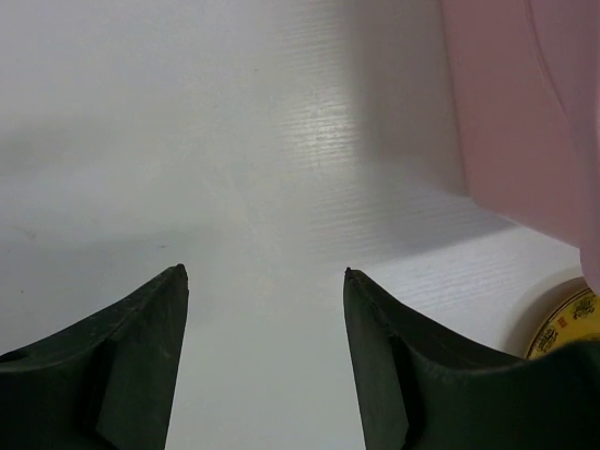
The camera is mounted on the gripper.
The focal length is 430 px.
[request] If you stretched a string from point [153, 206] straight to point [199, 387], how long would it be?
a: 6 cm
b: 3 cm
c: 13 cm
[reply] c
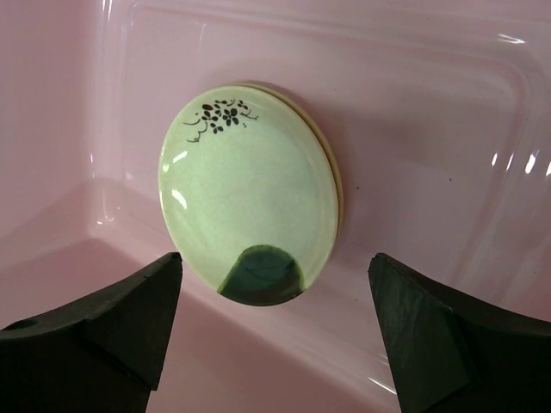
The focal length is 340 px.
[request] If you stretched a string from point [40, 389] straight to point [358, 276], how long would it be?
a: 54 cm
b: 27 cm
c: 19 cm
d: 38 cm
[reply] c
